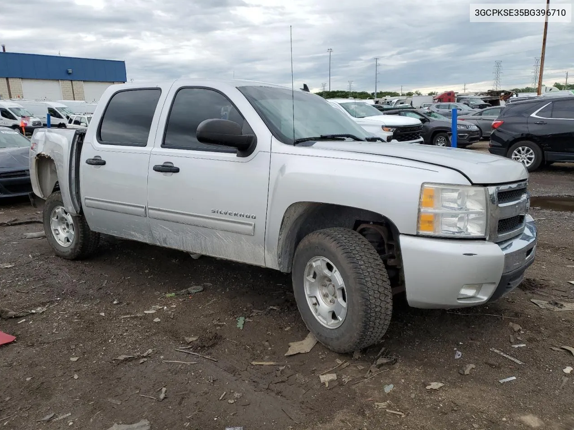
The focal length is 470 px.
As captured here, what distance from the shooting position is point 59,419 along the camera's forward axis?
255 cm

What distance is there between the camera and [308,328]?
3341mm

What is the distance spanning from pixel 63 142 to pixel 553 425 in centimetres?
471

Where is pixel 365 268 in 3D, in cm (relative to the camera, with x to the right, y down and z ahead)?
(48, 32, 284)

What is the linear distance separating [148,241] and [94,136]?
1241 mm

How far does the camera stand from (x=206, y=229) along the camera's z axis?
370 centimetres

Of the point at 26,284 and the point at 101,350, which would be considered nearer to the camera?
the point at 101,350

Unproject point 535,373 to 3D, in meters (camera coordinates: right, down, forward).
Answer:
(1.52, 0.97, 2.87)

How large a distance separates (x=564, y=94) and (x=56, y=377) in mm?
11936

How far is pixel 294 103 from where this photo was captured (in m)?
3.99

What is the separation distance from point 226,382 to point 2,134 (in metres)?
9.06

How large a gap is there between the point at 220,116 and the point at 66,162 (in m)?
1.97

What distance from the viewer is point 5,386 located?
113 inches

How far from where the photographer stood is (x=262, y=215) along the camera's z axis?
335cm

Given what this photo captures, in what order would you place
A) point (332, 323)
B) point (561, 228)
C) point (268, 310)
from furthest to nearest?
point (561, 228)
point (268, 310)
point (332, 323)

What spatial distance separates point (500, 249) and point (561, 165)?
11499 mm

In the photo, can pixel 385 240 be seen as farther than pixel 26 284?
No

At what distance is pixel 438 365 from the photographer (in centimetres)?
300

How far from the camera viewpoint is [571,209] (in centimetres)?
738

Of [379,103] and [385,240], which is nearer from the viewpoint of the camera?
[385,240]

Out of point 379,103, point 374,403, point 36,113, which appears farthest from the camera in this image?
point 379,103

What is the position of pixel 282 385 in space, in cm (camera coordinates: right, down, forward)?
(-3, 103, 285)

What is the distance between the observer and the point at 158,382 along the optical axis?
2.88 metres
